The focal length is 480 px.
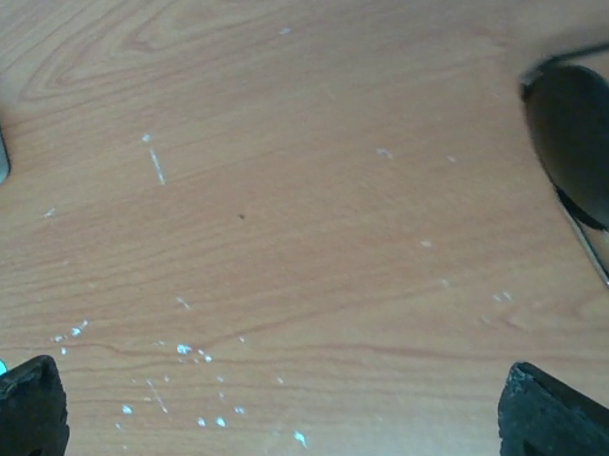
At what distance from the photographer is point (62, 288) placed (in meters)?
0.298

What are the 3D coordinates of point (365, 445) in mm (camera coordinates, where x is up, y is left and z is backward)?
(-101, -28, -226)

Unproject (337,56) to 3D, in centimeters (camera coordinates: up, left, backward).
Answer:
(8.5, -1.6, -23.6)

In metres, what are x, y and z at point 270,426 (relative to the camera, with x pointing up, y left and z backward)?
(-0.101, 0.018, -0.244)

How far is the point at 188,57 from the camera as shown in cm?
26.7

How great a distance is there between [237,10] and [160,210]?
12.0 centimetres

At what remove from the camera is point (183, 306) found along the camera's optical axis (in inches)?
10.42

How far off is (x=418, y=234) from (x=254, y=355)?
0.339 feet

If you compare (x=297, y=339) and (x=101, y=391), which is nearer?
(x=297, y=339)

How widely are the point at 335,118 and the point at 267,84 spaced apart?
43 millimetres

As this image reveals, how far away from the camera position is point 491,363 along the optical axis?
0.684 feet

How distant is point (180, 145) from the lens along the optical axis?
0.879 feet

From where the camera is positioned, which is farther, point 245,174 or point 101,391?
point 101,391

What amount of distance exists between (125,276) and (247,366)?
3.68 inches

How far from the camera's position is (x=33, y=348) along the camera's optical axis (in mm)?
306

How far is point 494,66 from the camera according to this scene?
210 mm

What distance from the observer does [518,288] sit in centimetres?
20.6

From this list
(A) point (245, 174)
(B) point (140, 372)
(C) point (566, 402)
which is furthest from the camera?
(B) point (140, 372)

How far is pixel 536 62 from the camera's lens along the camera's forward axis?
8.05 inches

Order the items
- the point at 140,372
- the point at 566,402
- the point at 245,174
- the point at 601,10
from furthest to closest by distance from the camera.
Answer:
the point at 140,372, the point at 245,174, the point at 601,10, the point at 566,402

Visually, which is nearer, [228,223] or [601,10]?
[601,10]

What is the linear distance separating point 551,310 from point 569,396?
0.444ft

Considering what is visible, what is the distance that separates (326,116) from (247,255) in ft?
0.270
